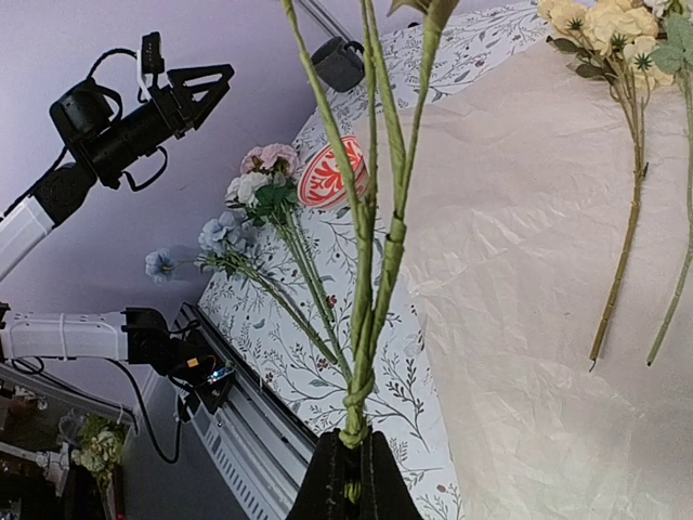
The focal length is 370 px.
For this image, determine the depth of the point at (432,249).
A. 0.350 metres
B. 0.734 metres
A
Can you see whether the point at (618,178) or the point at (256,314) is farther from the camera?
A. the point at (256,314)
B. the point at (618,178)
A
Could you estimate how far the point at (606,137) is from the camera?
A. 0.286 metres
B. 0.152 metres
A
Which is farther from the spot the photo was taken from, the point at (168,141) or the point at (496,69)?
A. the point at (496,69)
B. the point at (168,141)
B
